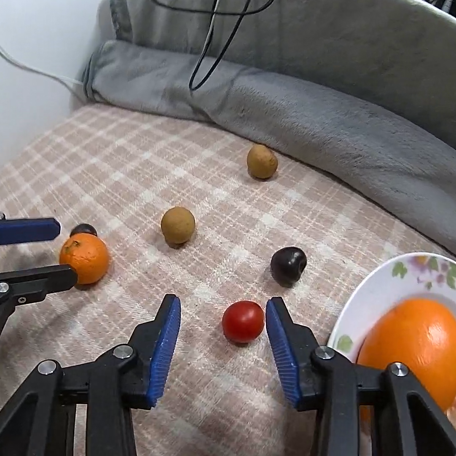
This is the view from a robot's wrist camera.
Q: Could you figure out which of the white flowered plate at 424,266 and the grey blanket roll at 331,122 is farther away?
a) the white flowered plate b) the grey blanket roll
A: b
Q: Between the small red tomato at 243,321 and the dark plum at 286,266, what's closest to the camera?
a) the dark plum b) the small red tomato
A: b
Q: What is the Euclidean distance between the white flowered plate at 424,266 and the small red tomato at 243,321?
a) 56.4 cm b) 13.3 cm c) 27.4 cm
A: b
